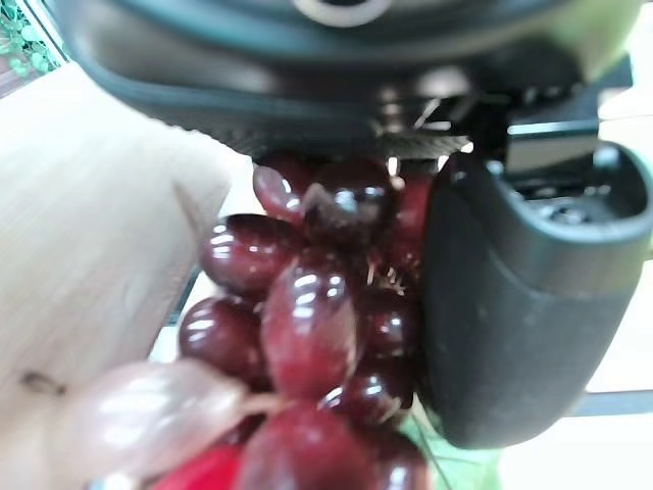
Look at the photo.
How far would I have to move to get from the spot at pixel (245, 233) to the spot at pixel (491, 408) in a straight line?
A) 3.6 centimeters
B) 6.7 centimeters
B) 6.7 centimeters
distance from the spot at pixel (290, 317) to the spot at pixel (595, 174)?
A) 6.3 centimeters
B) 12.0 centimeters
A) 6.3 centimeters
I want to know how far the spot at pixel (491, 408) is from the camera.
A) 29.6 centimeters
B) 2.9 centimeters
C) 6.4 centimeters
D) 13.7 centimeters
C) 6.4 centimeters
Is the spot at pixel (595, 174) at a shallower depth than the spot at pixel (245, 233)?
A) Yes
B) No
A) Yes
